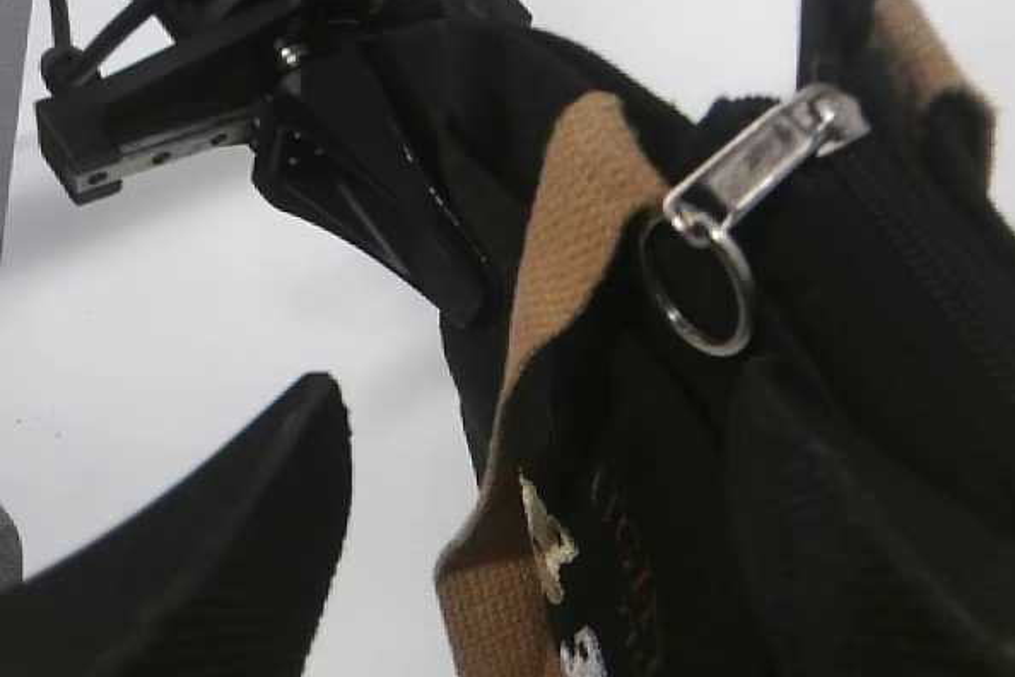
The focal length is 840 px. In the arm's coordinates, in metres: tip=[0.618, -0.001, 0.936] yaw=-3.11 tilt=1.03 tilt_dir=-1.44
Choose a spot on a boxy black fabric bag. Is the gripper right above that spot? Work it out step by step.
Boxy black fabric bag: at (650, 568)
Where the gripper would land: (589, 563)
Offset right in the image ≈ 0.013 m
Offset up in the image ≈ -0.006 m
Image right, in the arm's axes = (cos(yaw), sin(yaw)) = (cos(-3.11), sin(-3.11)) = (-1.000, -0.032)
Image up, in the arm's axes = (-sin(yaw), cos(yaw)) = (0.032, -1.000)
Move = offset right × image right + offset up × image up = 0.013 × (-1.000, -0.032) + (-0.006) × (0.032, -1.000) = (-0.013, 0.006) m
Target = tip + move = (0.618, -0.001) + (-0.013, 0.006) = (0.605, 0.005) m
Distance to move = √((-0.013)² + 0.006²) = 0.014 m
Lined up (within 0.02 m)? 0.014 < 0.02, so yes
